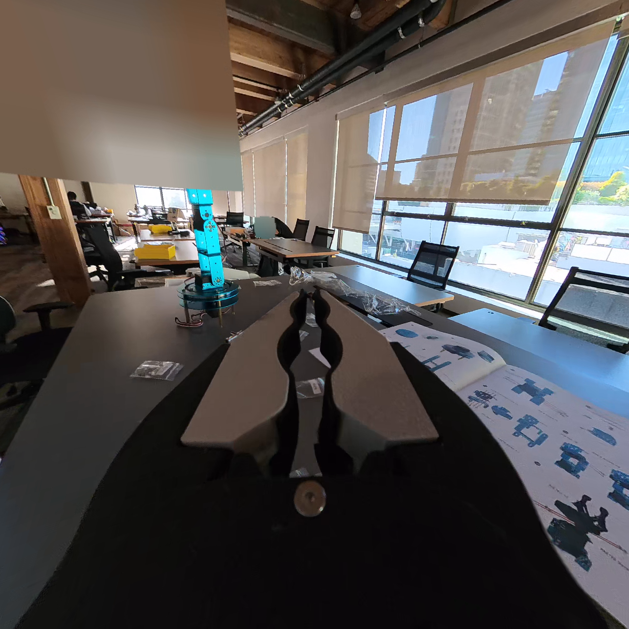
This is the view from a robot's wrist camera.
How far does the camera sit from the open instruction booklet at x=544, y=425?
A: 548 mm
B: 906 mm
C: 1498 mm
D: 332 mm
D
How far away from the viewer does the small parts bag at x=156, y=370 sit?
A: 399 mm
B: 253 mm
A
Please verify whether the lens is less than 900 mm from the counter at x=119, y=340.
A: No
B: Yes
B
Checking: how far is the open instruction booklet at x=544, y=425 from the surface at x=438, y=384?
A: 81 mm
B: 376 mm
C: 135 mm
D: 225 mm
B
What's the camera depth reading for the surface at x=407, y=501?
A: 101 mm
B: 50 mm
B
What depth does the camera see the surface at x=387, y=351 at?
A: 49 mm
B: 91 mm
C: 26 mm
B
